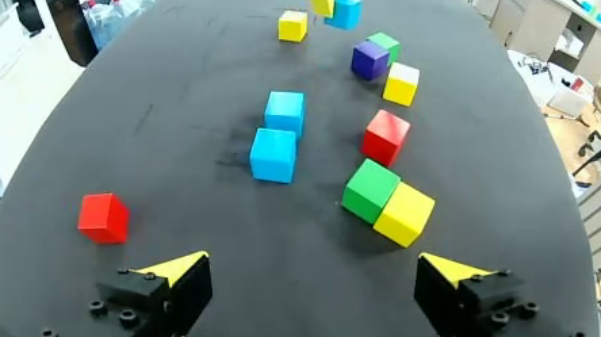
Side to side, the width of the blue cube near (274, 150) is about 3.3cm.
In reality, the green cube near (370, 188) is 2.9cm wide.
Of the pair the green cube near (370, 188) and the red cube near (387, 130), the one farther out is the red cube.
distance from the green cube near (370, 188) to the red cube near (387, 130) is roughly 5.8cm
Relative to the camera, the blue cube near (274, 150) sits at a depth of 21.0cm.
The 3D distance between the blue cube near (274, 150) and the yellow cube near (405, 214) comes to 10.4cm.
